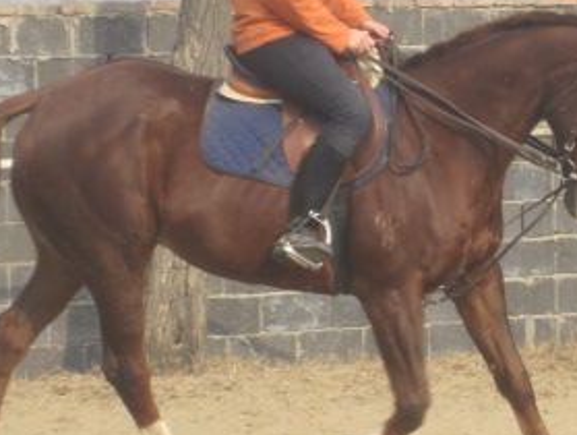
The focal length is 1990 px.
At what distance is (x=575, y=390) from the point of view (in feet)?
34.9

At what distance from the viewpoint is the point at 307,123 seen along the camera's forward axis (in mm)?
7313

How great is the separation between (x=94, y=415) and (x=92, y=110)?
2.85 meters

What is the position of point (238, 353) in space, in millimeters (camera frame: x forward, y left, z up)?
(11393, 285, -777)

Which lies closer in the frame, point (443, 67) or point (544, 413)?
point (443, 67)

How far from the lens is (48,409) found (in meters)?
10.3

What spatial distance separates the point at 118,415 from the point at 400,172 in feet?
10.9

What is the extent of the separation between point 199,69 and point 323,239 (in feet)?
12.8

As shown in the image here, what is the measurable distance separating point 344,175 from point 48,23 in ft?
13.8

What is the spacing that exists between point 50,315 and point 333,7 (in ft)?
5.58

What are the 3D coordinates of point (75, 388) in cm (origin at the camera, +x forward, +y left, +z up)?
(1078, 116, -93)

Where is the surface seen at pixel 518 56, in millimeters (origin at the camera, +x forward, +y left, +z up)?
(7431, -855, 597)

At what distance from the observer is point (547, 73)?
736cm

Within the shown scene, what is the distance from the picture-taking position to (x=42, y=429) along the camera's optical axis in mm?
9733

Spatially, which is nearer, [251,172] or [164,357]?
[251,172]

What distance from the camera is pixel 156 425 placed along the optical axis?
7.64m

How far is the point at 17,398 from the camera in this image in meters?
10.6

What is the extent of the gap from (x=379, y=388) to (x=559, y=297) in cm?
172

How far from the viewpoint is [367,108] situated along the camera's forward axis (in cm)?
720

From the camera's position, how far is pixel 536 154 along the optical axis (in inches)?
291

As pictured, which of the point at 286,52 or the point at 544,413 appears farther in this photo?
the point at 544,413
